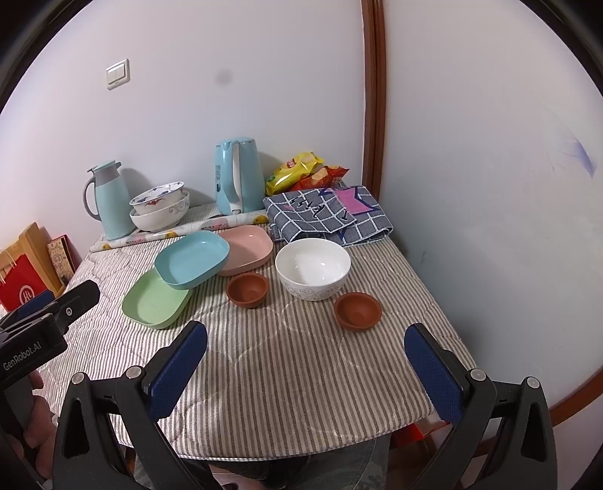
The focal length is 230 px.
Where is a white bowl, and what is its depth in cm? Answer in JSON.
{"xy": [312, 267], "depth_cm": 42.2}
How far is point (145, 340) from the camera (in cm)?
30.6
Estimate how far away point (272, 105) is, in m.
0.590
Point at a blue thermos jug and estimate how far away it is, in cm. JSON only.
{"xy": [239, 177], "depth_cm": 55.0}
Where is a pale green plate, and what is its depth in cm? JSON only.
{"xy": [151, 303], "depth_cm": 37.0}
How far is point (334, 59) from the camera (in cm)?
52.6
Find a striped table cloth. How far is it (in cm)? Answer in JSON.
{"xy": [281, 383], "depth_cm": 27.4}
